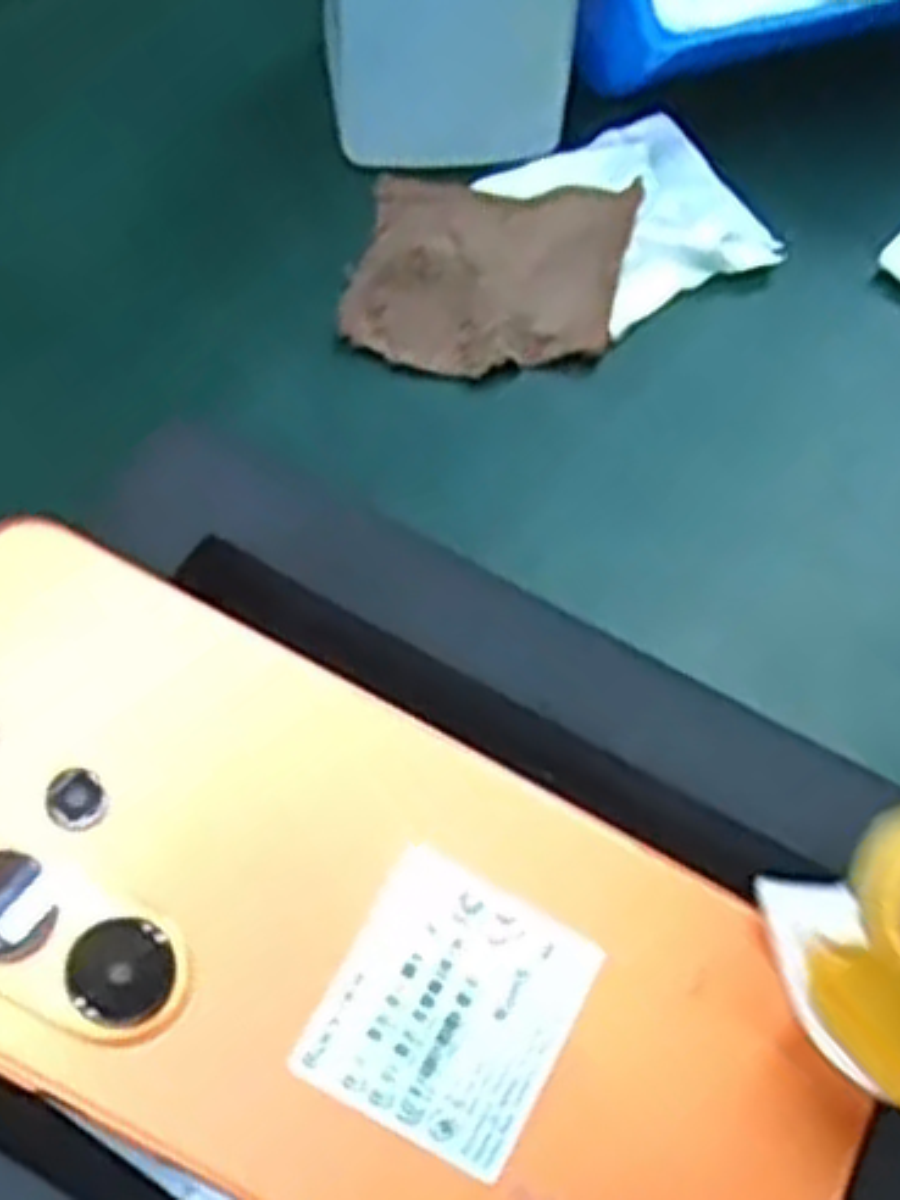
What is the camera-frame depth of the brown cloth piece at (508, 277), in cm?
33.5
